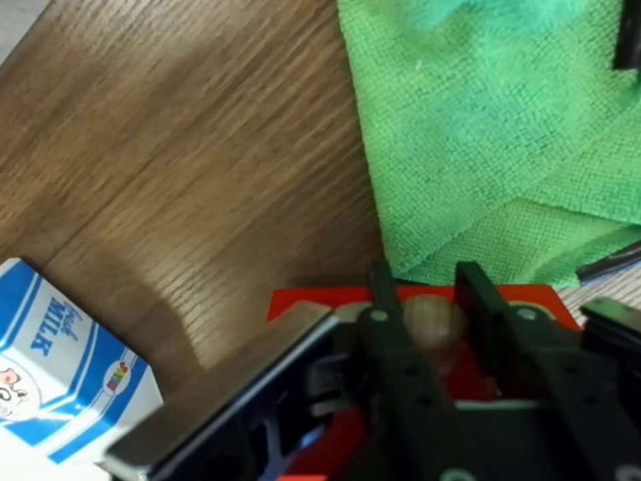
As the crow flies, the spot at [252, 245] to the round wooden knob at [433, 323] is 11.7 cm.
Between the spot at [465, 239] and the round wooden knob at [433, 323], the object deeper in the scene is the spot at [465, 239].
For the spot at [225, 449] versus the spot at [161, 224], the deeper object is the spot at [161, 224].
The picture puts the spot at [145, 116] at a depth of 20.3 cm.
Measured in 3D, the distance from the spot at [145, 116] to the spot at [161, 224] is 4.7 cm.
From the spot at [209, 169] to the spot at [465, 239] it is 11.3 cm.
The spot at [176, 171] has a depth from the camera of 21.1 cm.
